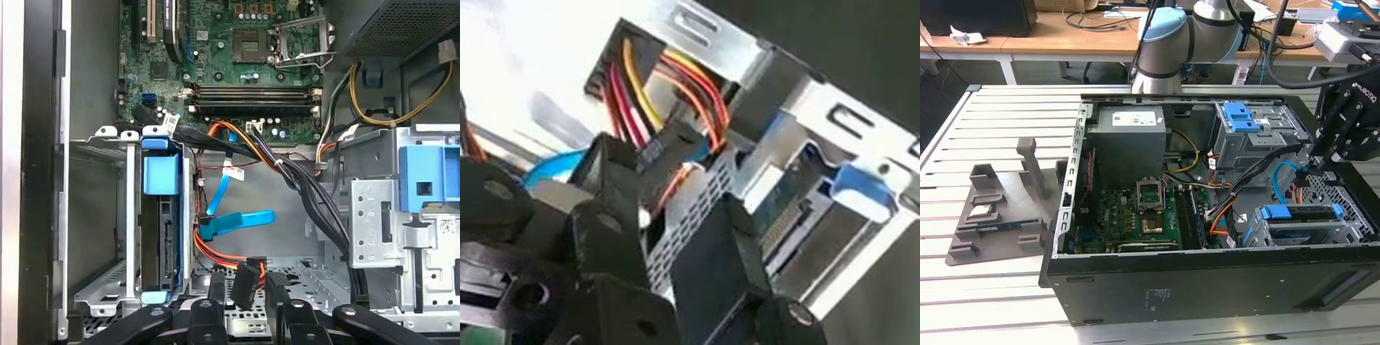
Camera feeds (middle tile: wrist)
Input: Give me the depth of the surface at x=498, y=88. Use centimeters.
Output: Roughly 34.6 centimeters from the viewpoint.
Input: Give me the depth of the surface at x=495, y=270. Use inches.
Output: Close to 4.1 inches.
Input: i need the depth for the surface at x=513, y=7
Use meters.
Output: Estimated at 0.329 meters.
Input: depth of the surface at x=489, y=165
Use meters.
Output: 0.113 meters or so.
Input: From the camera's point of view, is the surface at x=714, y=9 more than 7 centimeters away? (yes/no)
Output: yes
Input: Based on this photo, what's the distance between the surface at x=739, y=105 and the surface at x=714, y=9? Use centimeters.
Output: About 2.6 centimeters.
